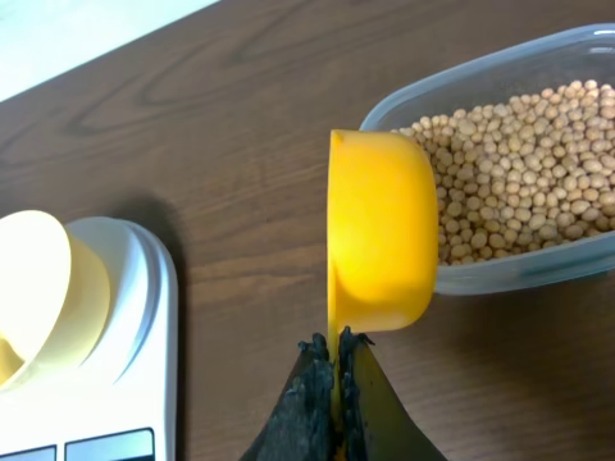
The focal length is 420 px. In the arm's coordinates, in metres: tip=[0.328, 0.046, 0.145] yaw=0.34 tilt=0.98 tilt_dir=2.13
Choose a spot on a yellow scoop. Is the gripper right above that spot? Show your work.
Yellow scoop: at (383, 228)
Spot straight below the gripper: (412, 428)
Offset right in the image ~ 0.017 m, ignoring height (the point only appears left of the landing spot because of the viewpoint)
Offset up in the image ~ 0.035 m
Image right, in the arm's axes = (cos(yaw), sin(yaw)) = (cos(0.34), sin(0.34)) = (0.943, 0.333)
Image up, in the arm's axes = (-sin(yaw), cos(yaw)) = (-0.333, 0.943)
Move = offset right * image right + offset up * image up = 0.017 * (0.943, 0.333) + 0.035 * (-0.333, 0.943) = (0.004, 0.039) m
Target = tip + move = (0.328, 0.046) + (0.004, 0.039) = (0.332, 0.085) m
Length of the move = sqrt(0.004**2 + 0.039**2) = 0.039 m
Lined up (within 0.02 m)? 0.039 >= 0.02, so no
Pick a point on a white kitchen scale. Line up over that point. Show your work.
White kitchen scale: at (92, 415)
Spot straight below the gripper: (412, 428)
Offset right in the image ~ -0.198 m
Offset up in the image ~ 0.009 m
Image right, in the arm's axes = (cos(yaw), sin(yaw)) = (cos(0.34), sin(0.34)) = (0.943, 0.333)
Image up, in the arm's axes = (-sin(yaw), cos(yaw)) = (-0.333, 0.943)
Move = offset right * image right + offset up * image up = -0.198 * (0.943, 0.333) + 0.009 * (-0.333, 0.943) = (-0.190, -0.057) m
Target = tip + move = (0.328, 0.046) + (-0.190, -0.057) = (0.138, -0.011) m
Length of the move = sqrt((-0.190)**2 + (-0.057)**2) = 0.198 m
Lined up before moving (within 0.02 m)? 0.198 >= 0.02, so no
